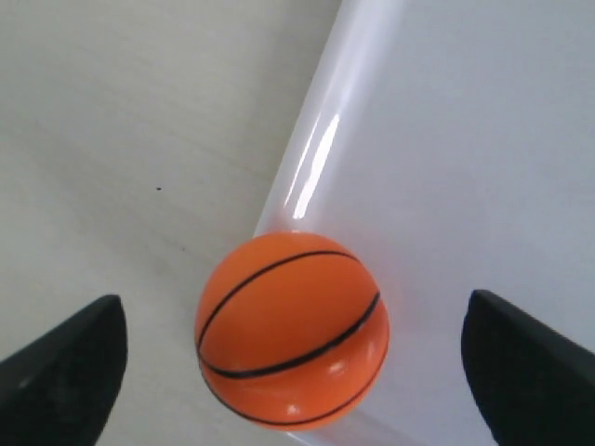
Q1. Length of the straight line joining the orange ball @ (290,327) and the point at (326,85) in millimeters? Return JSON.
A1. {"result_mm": 91}

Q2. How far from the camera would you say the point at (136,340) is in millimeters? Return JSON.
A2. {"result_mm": 195}

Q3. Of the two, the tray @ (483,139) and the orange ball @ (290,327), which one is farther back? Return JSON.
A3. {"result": "tray"}

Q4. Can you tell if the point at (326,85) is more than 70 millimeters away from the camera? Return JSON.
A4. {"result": true}

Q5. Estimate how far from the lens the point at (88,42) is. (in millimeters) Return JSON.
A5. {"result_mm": 194}

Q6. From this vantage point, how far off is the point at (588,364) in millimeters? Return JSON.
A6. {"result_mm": 83}

